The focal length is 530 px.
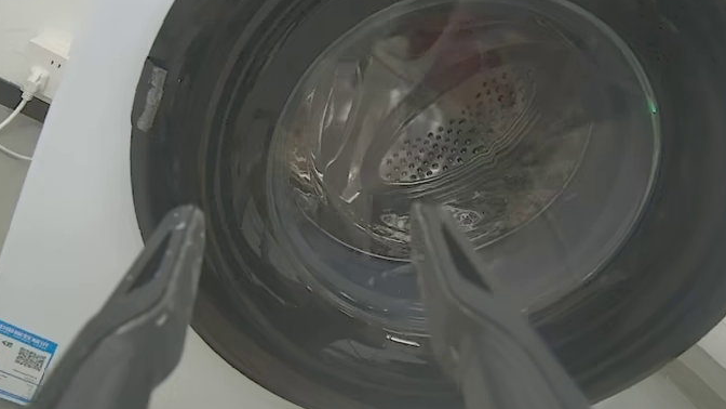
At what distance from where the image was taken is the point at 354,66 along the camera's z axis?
42.3 cm

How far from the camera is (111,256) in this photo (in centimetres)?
46.6

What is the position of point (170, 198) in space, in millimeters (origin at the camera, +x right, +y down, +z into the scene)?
(-150, -5, 402)

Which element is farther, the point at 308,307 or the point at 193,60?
the point at 308,307

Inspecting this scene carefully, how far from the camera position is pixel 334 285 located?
507 mm

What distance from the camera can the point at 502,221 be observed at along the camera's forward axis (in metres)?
0.52

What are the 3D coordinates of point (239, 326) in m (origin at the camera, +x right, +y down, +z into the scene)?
(-0.114, 0.112, 0.483)

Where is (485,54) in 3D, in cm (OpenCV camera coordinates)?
(9.7, -11.9, 42.6)

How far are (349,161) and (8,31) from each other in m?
0.84

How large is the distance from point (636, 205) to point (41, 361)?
58.8 cm

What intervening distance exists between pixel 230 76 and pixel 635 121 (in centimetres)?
31.1

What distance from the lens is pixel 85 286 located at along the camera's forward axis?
481 millimetres

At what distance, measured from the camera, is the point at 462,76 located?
0.44 metres

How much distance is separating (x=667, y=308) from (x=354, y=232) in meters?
0.28

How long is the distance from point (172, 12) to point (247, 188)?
0.494 feet

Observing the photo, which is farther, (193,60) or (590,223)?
(590,223)

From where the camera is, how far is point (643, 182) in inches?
17.46

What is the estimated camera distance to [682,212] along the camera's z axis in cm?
44.5

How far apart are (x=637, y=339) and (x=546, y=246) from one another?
0.11 metres

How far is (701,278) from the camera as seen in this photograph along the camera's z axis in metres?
0.47

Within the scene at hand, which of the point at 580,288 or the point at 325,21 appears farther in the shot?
the point at 580,288
